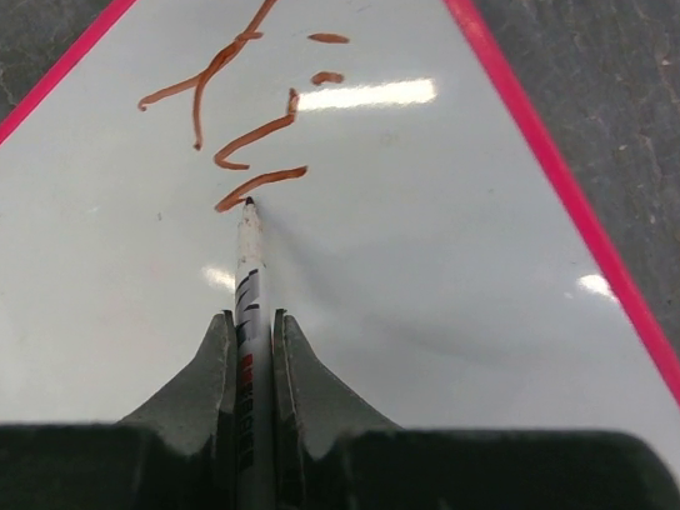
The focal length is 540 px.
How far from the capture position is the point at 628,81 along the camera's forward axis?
17.50 inches

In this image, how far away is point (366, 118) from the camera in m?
0.167

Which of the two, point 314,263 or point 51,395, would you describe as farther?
point 51,395

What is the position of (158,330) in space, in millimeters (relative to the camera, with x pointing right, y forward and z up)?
(-74, 212, -31)

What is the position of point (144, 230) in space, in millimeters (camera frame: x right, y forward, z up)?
(-75, 199, 9)

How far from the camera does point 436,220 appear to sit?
171 mm

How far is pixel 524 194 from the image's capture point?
0.163 meters

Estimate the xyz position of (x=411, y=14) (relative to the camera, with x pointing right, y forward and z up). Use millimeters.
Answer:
(19, 156, 67)

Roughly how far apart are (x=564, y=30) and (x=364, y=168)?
13.10 inches

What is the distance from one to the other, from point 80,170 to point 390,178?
11.9 cm

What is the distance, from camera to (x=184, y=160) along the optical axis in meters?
0.186

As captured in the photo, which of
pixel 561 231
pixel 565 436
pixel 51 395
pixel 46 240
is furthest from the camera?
pixel 51 395

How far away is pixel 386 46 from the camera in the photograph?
6.28 inches

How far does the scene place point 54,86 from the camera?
0.623 feet

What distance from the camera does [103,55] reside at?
0.594 feet

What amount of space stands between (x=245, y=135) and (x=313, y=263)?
1.91 inches

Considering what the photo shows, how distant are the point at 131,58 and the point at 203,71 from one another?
0.091 feet

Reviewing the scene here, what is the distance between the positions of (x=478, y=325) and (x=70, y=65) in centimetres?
16.8

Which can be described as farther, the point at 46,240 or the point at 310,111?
the point at 46,240

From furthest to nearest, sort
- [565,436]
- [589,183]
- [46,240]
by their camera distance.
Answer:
[589,183], [46,240], [565,436]

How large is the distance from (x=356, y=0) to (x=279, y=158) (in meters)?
0.052

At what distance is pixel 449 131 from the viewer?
16.3 centimetres

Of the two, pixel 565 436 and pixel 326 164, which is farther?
pixel 326 164
